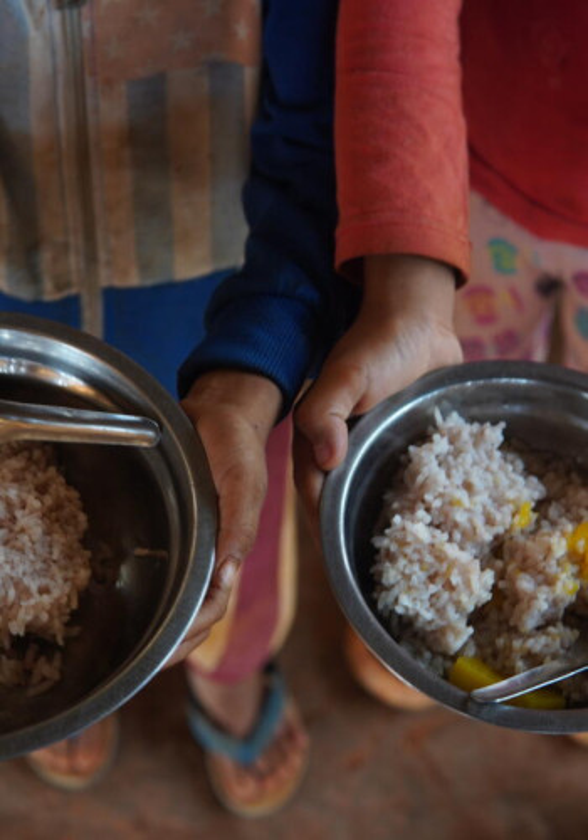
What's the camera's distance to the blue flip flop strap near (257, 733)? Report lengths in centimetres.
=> 111.2 centimetres
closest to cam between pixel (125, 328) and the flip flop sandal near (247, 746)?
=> Pixel (125, 328)
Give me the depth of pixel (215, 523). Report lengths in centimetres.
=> 71.0 centimetres
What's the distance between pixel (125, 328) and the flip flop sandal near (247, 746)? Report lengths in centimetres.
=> 40.5 centimetres
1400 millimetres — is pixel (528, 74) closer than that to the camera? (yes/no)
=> Yes
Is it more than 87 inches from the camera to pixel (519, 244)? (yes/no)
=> No
